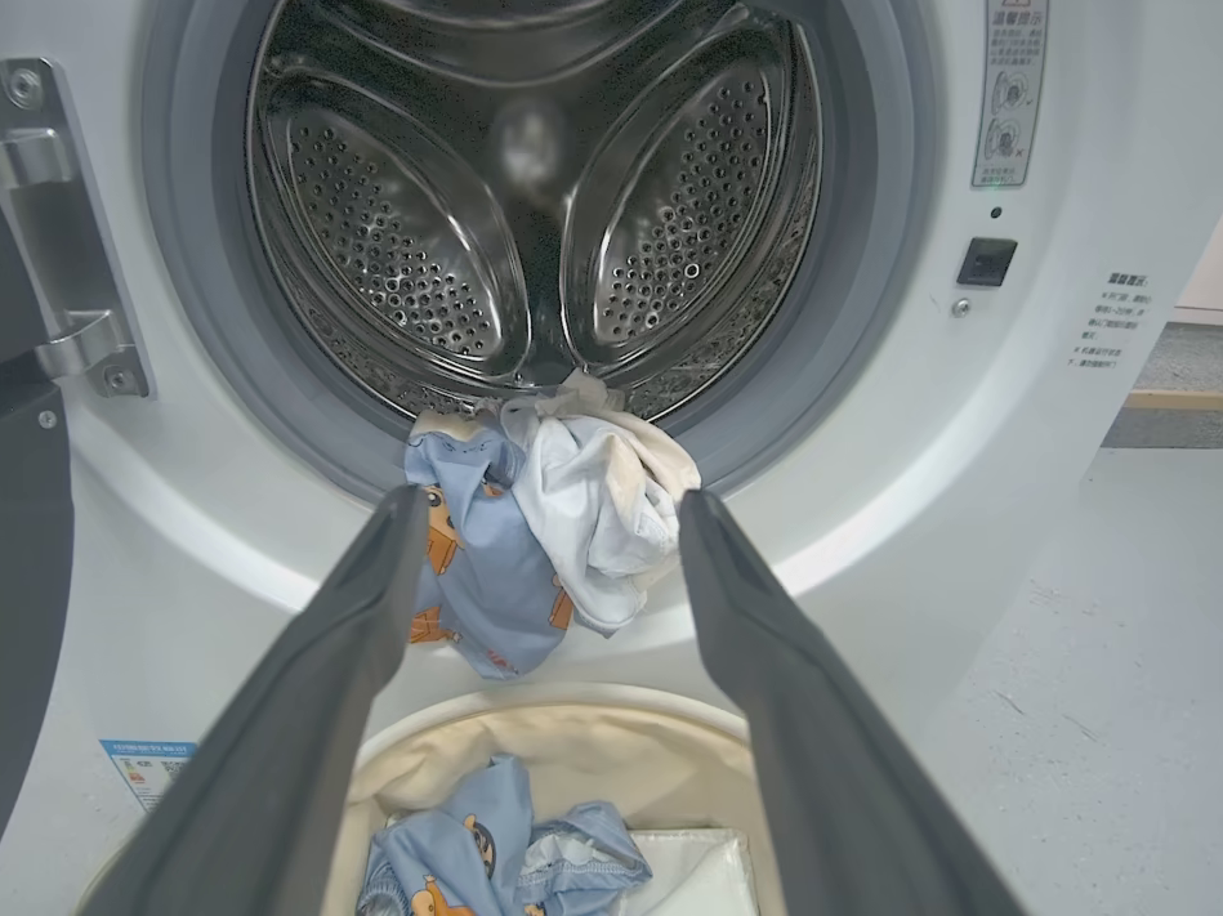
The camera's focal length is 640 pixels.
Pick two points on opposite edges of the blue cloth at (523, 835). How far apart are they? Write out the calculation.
Actual size: about 15.9 cm
Opposite edges: (376, 835), (626, 835)
Size in the image = 626 - 376 = 250 px
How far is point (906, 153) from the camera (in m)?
0.261
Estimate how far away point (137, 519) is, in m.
0.318
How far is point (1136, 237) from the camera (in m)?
0.269
